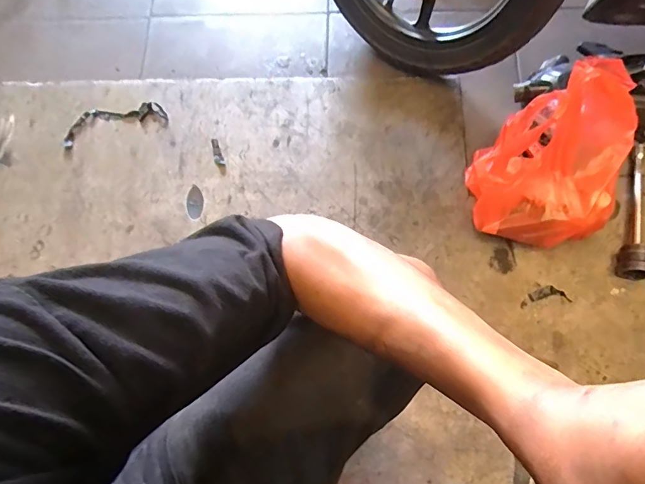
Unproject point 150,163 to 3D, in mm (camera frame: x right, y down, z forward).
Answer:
(-346, -157, 927)

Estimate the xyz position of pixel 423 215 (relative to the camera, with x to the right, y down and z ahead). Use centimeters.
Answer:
(19.4, -5.0, 81.8)

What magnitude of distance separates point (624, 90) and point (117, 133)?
36.48 inches

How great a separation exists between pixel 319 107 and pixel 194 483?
0.71m

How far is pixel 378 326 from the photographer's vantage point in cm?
25.6

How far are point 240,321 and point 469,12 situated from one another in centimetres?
96.3

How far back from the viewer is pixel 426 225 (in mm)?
814

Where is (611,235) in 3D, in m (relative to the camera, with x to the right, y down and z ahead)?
(0.540, -0.011, 0.772)

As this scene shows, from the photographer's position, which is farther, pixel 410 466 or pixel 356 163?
pixel 356 163

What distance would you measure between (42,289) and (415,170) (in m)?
0.73

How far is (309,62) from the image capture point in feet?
3.07

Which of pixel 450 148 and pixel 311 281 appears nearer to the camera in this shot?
pixel 311 281

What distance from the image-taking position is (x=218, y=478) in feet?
1.26

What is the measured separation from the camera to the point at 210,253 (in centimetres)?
28.8

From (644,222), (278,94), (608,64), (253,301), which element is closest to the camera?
(253,301)

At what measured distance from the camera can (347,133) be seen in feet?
2.89

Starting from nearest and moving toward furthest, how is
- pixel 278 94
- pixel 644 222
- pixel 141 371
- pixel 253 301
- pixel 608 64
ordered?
pixel 141 371 → pixel 253 301 → pixel 608 64 → pixel 644 222 → pixel 278 94

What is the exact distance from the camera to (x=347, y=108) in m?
0.90

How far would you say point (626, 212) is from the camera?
786 millimetres

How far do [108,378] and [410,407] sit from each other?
62.1 centimetres

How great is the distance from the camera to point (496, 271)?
2.547 ft

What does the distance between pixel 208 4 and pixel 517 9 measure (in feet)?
2.47

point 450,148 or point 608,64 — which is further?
point 450,148
